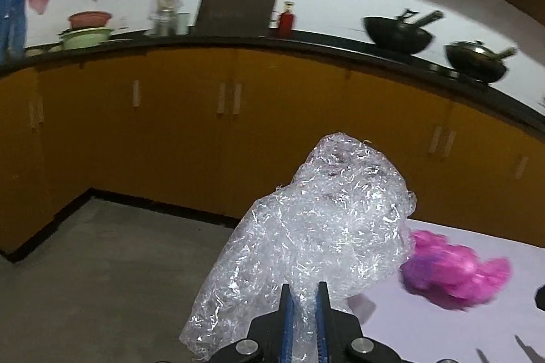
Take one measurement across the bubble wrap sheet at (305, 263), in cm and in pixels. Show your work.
True span ≈ 6.7 cm
Edges: (237, 225), (356, 293)
Span in pixels = √((356 − 237)² + (293 − 225)²) = 137 px
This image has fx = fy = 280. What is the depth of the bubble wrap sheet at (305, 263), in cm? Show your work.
Depth = focal length × true span / span in pixels = 280 × 6.7 / 137 = 13.7 cm
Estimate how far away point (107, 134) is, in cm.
93.8
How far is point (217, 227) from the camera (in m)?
1.160
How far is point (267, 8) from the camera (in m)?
1.079
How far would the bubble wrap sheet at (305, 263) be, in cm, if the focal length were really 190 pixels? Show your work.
Depth = focal length × true span / span in pixels = 190 × 6.7 / 137 = 9.3 cm
